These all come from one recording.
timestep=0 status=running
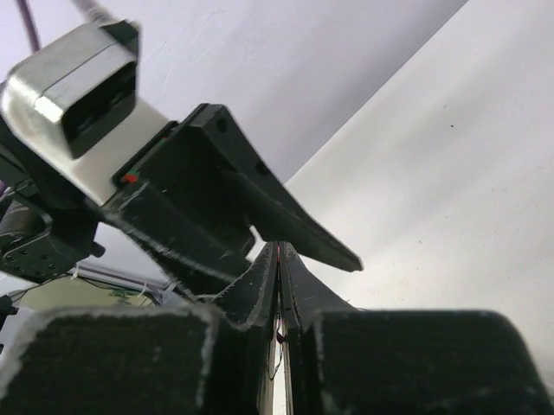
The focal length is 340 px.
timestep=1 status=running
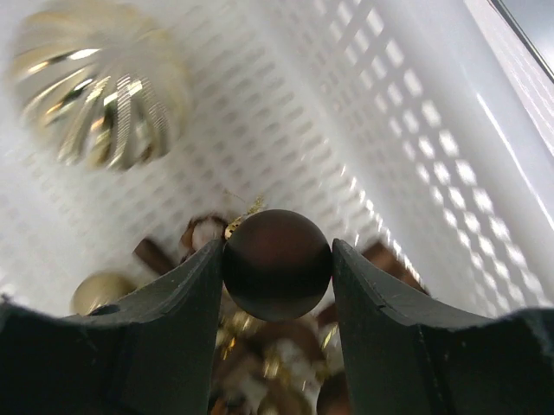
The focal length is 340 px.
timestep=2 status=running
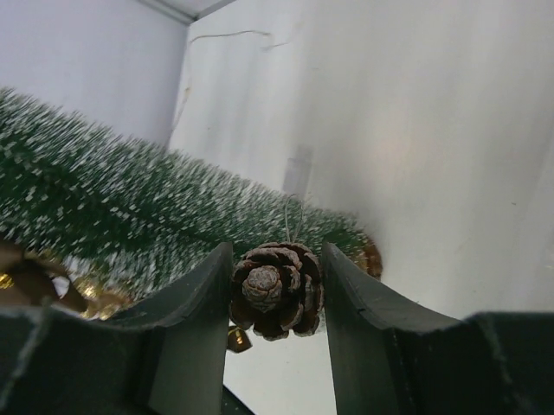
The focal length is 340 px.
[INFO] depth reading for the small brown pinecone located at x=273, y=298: 4.4 inches
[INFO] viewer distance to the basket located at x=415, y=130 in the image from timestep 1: 6.6 inches
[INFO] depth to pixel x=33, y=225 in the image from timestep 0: 9.5 inches
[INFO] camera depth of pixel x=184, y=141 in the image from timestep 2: 30.6 inches
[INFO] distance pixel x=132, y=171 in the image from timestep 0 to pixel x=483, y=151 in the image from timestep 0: 16.2 inches
